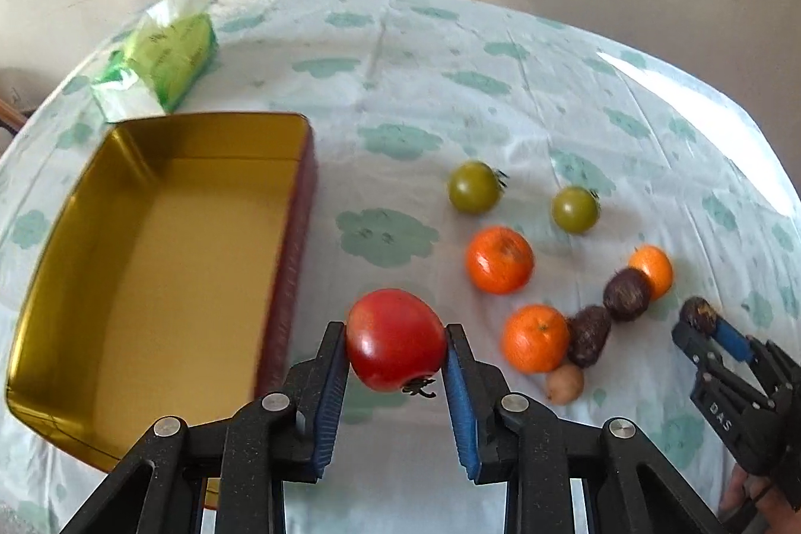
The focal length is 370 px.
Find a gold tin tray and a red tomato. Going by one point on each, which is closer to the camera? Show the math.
Gold tin tray: at (159, 306), depth ≈ 20.0 cm
Red tomato: at (396, 343), depth ≈ 10.2 cm
Compare the depths: 10.2 < 20.0
Closer to the camera: red tomato
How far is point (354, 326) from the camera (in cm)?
10.8
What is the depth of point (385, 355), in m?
0.10
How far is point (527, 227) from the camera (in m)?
0.26
